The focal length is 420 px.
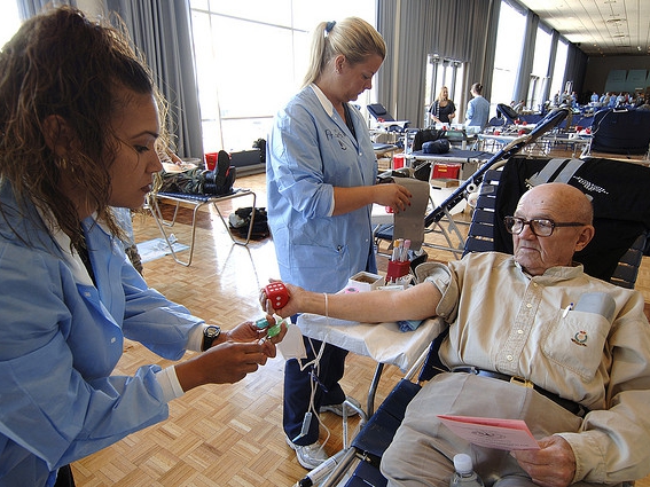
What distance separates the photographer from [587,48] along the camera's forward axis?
23.2m

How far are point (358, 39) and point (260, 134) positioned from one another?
690 centimetres

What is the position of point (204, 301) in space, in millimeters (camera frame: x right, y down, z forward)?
(-808, 392, 2814)

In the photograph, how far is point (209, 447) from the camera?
1649 millimetres

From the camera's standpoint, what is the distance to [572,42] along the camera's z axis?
21043 millimetres

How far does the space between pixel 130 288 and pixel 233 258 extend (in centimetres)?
263

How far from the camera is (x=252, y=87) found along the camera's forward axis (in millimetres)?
7243

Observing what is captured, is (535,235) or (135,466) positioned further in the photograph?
(135,466)

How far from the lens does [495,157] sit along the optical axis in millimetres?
2334

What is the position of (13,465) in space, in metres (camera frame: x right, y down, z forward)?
(-0.52, 0.37, 0.70)

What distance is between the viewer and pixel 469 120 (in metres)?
7.53

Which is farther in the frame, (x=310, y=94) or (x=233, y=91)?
(x=233, y=91)

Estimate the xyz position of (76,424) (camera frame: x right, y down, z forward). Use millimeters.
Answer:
(-380, 276, 635)

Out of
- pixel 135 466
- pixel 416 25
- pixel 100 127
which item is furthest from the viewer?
pixel 416 25

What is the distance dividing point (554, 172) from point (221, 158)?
8.15ft

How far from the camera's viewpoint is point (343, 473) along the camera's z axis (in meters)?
1.05

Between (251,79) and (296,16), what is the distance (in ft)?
4.96

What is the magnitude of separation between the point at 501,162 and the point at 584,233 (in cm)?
113

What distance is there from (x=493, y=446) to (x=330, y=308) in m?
0.49

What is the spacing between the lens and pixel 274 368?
7.12 ft

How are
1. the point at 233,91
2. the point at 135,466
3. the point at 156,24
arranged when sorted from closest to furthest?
the point at 135,466, the point at 156,24, the point at 233,91

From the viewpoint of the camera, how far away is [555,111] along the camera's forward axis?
2.05m
